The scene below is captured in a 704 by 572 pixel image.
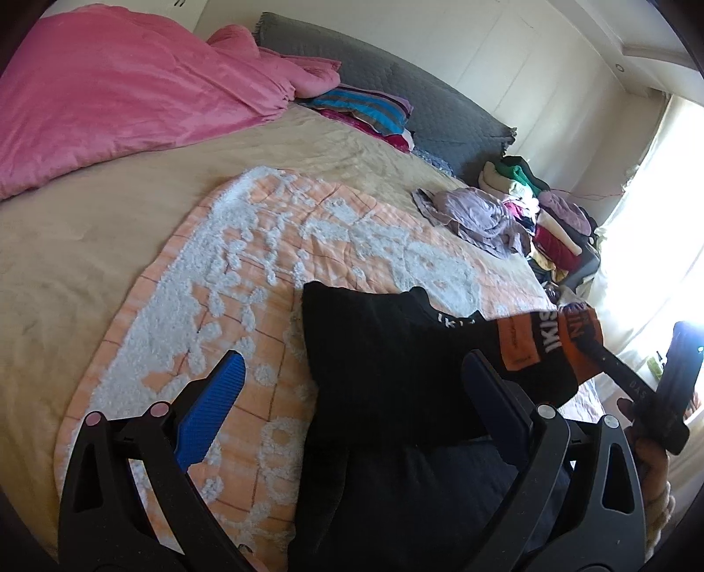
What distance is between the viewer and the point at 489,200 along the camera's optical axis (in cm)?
96.4

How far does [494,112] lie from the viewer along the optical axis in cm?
172.0

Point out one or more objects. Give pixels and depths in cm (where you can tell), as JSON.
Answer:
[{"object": "lifted cuff", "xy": [577, 339]}, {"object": "peach-and-white blanket", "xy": [273, 247], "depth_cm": 32.2}]

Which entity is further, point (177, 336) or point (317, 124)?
point (317, 124)

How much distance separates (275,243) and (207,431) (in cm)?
27.8

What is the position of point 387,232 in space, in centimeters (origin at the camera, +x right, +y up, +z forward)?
(7.0, 9.3, 51.1)

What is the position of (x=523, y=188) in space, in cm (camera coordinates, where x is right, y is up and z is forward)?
(116.6, 62.7, 148.8)

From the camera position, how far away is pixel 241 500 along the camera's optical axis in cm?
12.4

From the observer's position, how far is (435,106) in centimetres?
160.8

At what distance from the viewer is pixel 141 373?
0.15 m

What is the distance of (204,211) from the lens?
1.026ft

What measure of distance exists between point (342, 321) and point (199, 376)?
13.9 centimetres

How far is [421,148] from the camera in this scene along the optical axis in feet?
5.77

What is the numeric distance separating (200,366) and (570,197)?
111.97 inches

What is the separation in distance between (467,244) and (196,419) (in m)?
0.78

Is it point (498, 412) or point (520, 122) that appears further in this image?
point (520, 122)

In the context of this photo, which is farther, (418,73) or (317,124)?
(418,73)

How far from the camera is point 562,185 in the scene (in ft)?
6.44
